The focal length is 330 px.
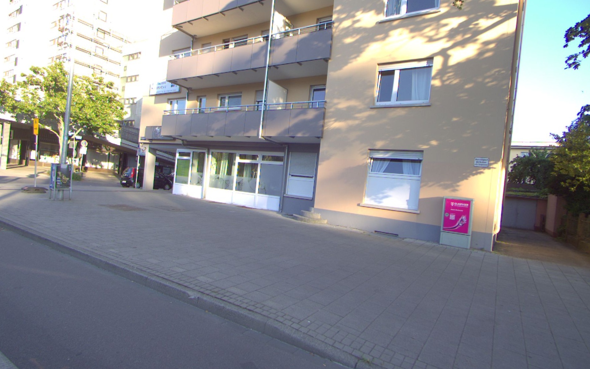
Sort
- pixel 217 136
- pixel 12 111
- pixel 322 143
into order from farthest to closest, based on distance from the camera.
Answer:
pixel 12 111, pixel 217 136, pixel 322 143

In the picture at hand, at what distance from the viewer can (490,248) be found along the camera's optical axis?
8.95 m

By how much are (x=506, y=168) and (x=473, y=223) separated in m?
1.84

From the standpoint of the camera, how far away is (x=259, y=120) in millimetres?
13423

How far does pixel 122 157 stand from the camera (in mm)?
45753

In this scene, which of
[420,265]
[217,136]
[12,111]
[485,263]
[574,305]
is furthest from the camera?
[12,111]

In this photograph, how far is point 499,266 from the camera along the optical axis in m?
7.35

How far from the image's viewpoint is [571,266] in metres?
8.03

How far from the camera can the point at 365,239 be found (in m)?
9.00

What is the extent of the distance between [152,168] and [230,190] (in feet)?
24.1

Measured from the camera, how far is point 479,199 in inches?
362

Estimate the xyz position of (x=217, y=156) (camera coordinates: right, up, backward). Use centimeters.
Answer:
(-421, 146, -1783)

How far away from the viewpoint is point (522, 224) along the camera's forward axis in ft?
81.8

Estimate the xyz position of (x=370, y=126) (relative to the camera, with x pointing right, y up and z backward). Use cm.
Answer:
(252, 185, -1103)

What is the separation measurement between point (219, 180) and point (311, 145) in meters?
6.00

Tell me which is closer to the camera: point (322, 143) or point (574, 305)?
point (574, 305)

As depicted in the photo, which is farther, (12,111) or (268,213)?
(12,111)

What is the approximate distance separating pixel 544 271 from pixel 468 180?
3.00 m

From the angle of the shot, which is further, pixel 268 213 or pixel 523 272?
pixel 268 213

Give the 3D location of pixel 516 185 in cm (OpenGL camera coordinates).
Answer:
(2141, -9, -3202)

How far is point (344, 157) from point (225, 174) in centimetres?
804

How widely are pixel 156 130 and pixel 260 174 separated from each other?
26.6 feet

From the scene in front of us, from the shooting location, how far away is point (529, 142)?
175ft
